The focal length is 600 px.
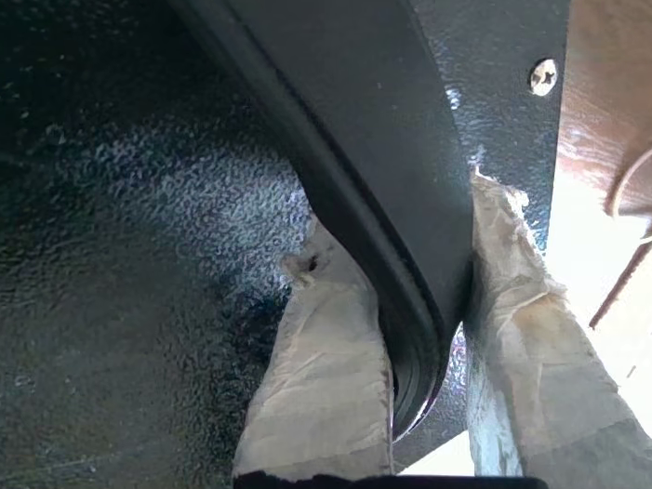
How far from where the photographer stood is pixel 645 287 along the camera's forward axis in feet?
2.70

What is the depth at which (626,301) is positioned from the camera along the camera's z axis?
0.82m

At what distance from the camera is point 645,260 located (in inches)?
30.75

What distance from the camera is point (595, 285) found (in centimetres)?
75.7

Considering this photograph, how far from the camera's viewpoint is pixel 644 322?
0.89 meters
